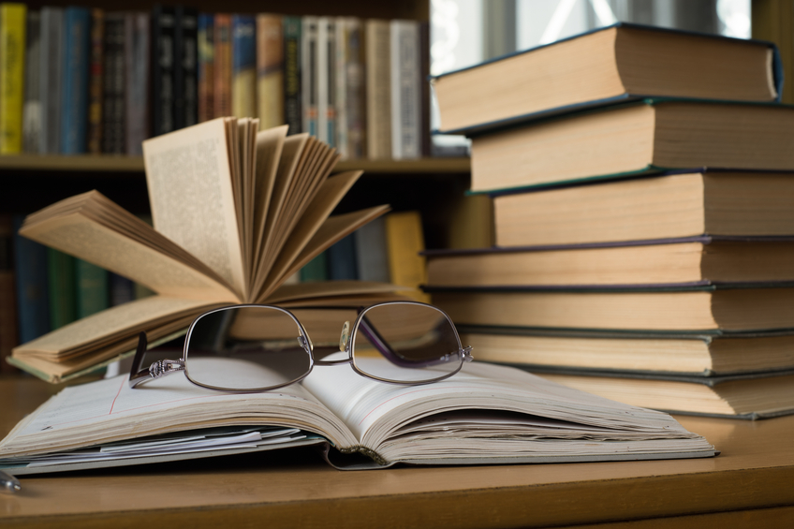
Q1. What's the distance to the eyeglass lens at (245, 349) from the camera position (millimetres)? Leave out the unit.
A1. 477

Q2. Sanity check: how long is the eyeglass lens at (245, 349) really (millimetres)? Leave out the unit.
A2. 51

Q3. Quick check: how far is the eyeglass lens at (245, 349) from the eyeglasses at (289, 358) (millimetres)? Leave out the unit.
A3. 41

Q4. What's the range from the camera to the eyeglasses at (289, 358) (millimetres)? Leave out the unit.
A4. 444

